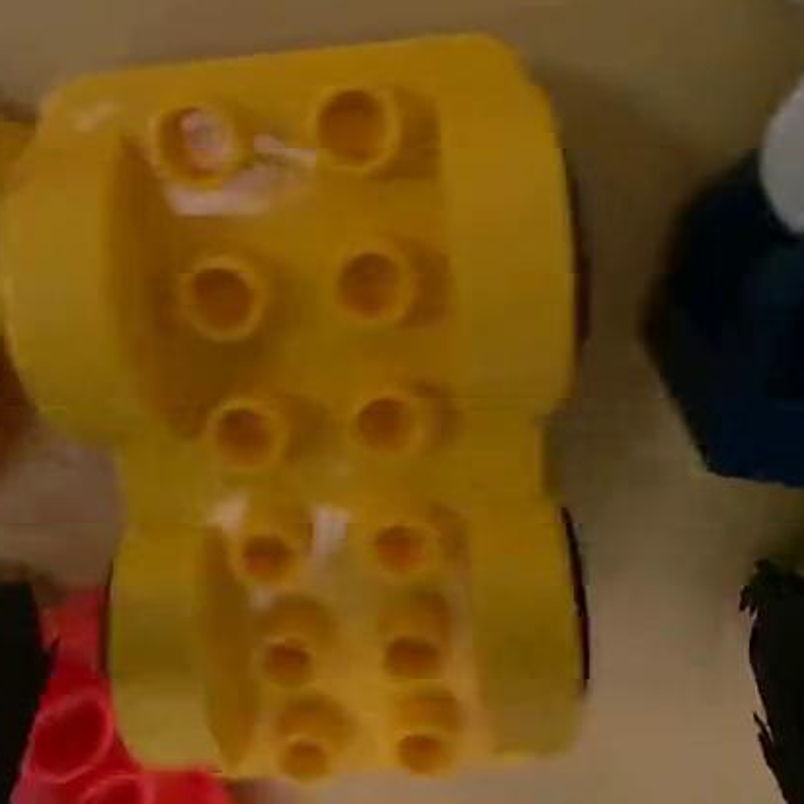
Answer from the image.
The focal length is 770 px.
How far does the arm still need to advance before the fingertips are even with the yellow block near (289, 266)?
9 millimeters
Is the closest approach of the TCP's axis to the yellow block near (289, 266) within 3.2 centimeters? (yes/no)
No
